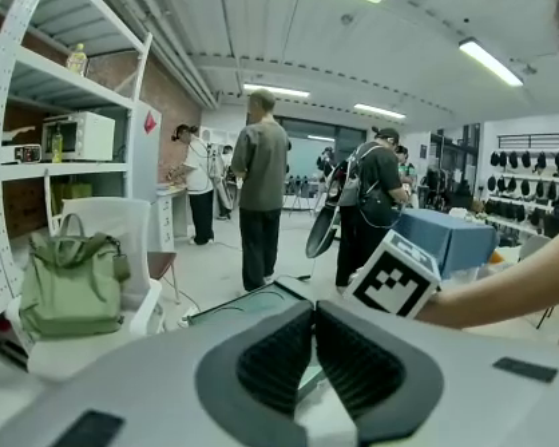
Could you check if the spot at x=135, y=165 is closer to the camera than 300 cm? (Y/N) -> Y
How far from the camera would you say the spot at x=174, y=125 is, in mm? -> 3044 mm
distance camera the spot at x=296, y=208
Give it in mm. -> 4838 mm
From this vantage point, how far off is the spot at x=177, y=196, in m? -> 2.431 m
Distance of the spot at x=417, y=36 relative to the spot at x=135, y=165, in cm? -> 321.4 cm
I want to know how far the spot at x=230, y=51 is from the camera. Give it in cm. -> 251.4 cm
